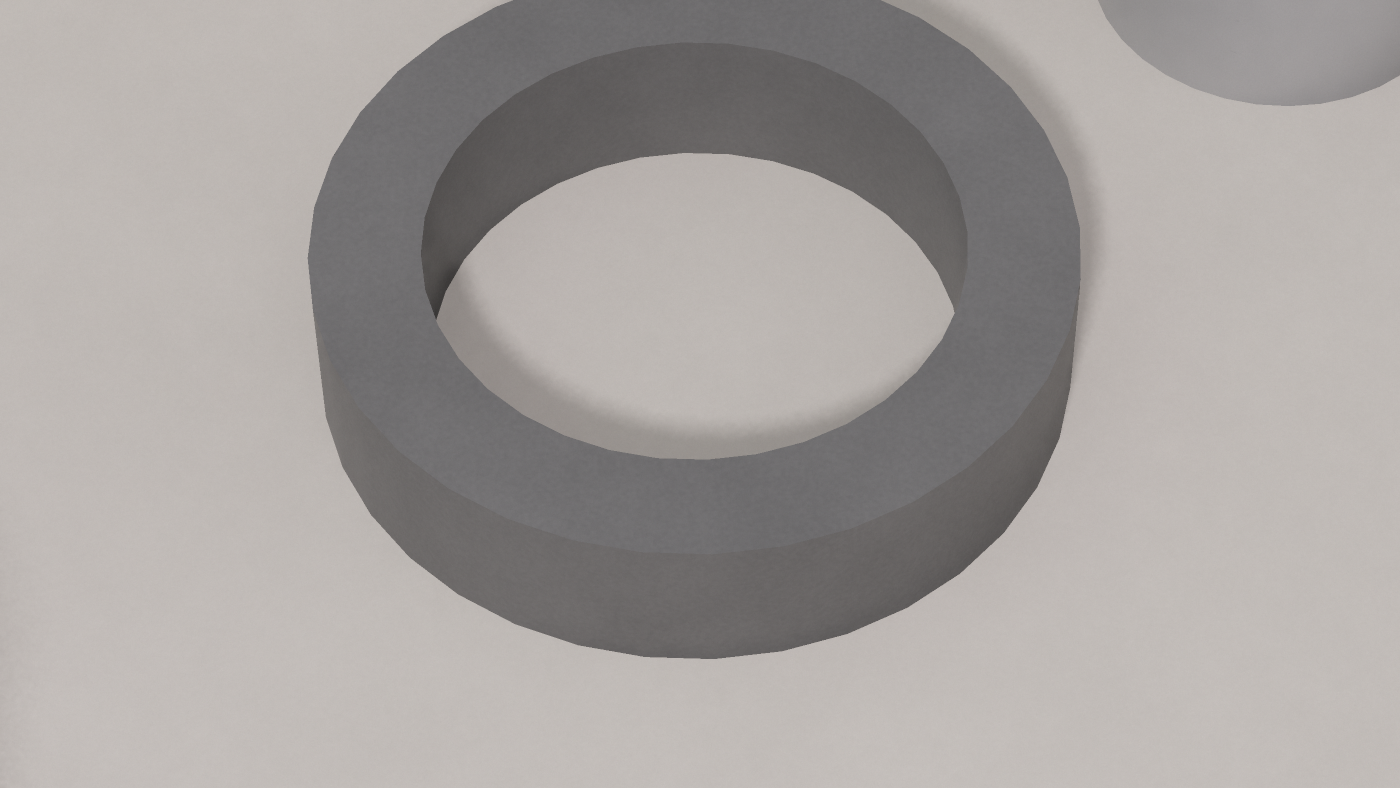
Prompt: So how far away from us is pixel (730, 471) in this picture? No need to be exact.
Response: 0.58 m

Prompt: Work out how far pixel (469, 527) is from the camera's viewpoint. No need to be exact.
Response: 0.58 m

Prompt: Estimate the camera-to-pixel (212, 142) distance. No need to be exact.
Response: 0.65 m

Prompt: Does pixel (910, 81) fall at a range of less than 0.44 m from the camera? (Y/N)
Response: N

